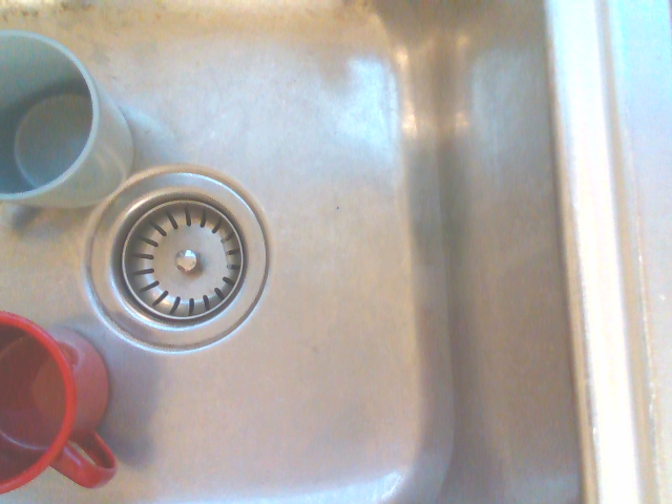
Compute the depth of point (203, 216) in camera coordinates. About 332 mm.
